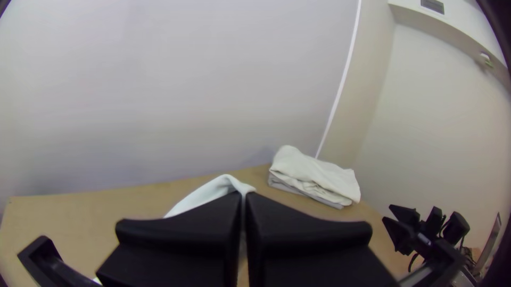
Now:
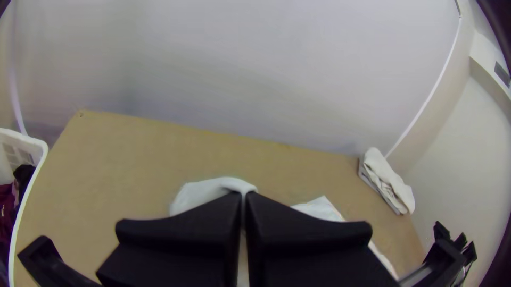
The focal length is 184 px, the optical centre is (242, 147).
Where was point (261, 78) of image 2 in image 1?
[118, 127]
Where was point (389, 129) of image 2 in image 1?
[309, 115]
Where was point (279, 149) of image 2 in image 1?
[154, 192]
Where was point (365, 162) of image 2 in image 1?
[272, 168]
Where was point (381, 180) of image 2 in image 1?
[300, 180]
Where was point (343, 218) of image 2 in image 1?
hidden
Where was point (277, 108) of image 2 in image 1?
[149, 148]
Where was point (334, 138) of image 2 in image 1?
[236, 152]
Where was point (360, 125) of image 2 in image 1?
[263, 127]
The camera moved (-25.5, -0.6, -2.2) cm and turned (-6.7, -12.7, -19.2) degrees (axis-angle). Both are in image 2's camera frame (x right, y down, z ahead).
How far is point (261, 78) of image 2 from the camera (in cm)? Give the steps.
In image 1: (118, 127)
Lens distortion: too large to triangulate
Depth by eye ≈ 49.6 cm
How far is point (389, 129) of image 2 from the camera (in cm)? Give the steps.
In image 1: (309, 115)
Lens distortion: too large to triangulate
Depth by eye ≈ 76.5 cm
